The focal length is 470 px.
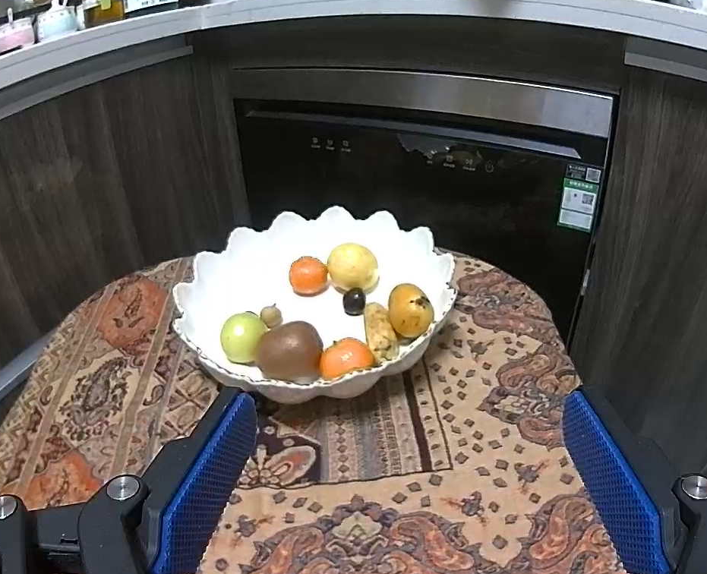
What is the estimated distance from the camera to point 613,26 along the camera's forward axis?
0.369 metres

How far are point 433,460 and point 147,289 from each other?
17.15 inches

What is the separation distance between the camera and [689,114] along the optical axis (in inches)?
15.47

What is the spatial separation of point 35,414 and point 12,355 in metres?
0.215

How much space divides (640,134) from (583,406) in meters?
0.482

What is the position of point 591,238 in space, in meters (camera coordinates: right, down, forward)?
(0.304, -0.061, 0.544)

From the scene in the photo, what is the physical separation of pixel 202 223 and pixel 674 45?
79.3 centimetres

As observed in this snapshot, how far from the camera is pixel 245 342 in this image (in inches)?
17.25

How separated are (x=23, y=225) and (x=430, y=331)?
555 mm

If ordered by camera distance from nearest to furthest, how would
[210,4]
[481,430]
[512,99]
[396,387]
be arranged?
[481,430] < [396,387] < [512,99] < [210,4]

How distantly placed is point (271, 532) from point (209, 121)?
2.255 ft

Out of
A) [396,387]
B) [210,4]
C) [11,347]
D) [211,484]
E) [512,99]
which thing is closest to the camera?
[211,484]

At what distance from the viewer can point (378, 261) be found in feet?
1.810

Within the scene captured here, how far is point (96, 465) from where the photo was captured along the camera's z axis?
362 mm

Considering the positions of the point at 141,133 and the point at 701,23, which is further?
the point at 141,133

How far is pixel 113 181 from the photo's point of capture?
2.108ft

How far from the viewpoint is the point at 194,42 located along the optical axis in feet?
2.233

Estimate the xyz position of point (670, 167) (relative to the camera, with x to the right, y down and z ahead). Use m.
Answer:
(0.362, -0.136, 0.438)

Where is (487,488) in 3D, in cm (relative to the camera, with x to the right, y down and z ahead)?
(9.9, 15.6, 32.7)

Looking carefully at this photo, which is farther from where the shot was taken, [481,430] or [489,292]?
[489,292]

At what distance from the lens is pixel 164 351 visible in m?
0.491

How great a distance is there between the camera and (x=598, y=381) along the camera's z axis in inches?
25.86

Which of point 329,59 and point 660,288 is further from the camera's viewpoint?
point 329,59
